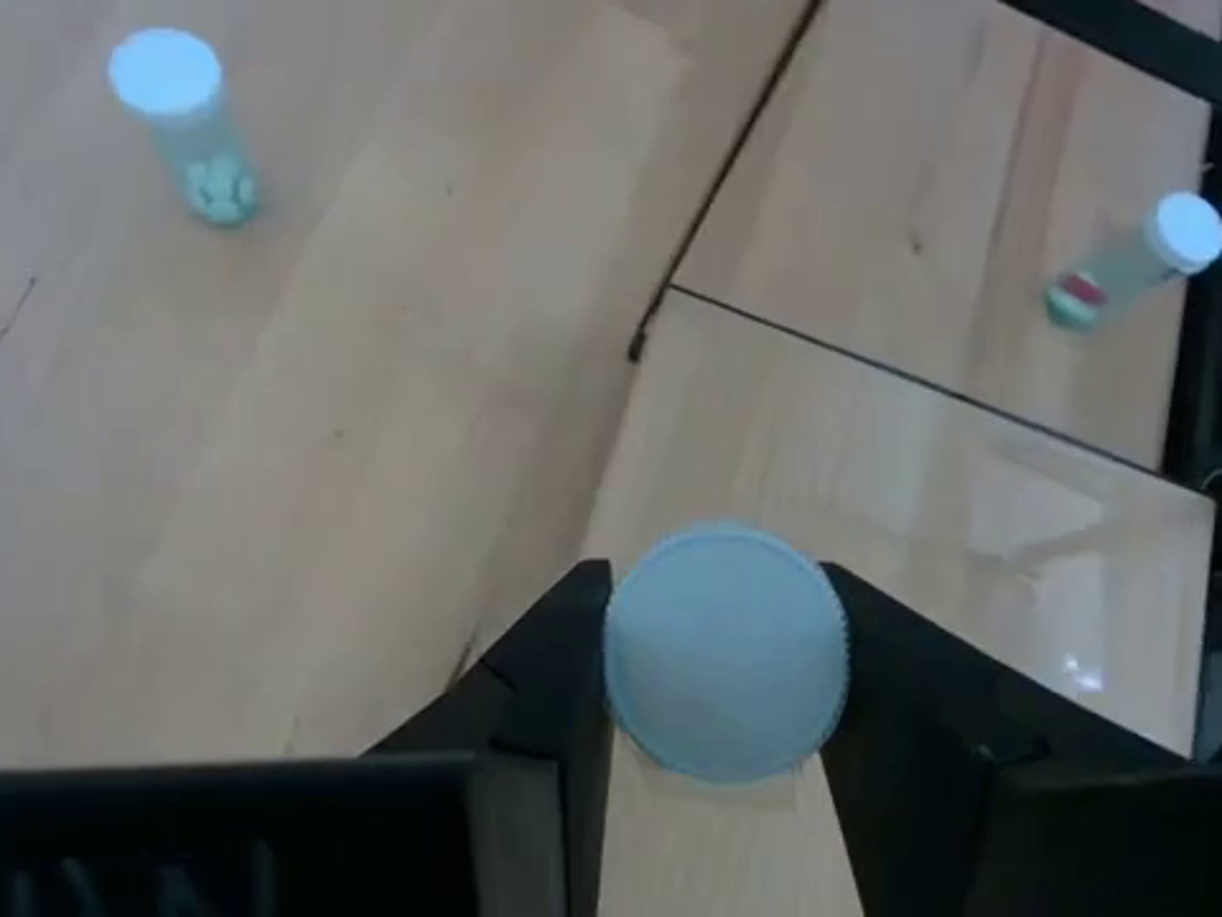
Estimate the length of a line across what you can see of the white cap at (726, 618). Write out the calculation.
Physical span ≈ 2.7 cm
Endpoints: (726, 523), (726, 783)
Span in pixels = 783 - 523 = 260 px
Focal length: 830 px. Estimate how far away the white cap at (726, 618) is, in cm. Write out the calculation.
Distance = focal length × physical span / span in pixels = 830 × 2.7 / 260 = 8.6 cm
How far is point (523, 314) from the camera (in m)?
0.29
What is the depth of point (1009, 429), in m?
0.26
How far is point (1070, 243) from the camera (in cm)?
35.1
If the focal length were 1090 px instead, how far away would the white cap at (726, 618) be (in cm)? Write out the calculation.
Distance = focal length × physical span / span in pixels = 1090 × 2.7 / 260 = 11.3 cm
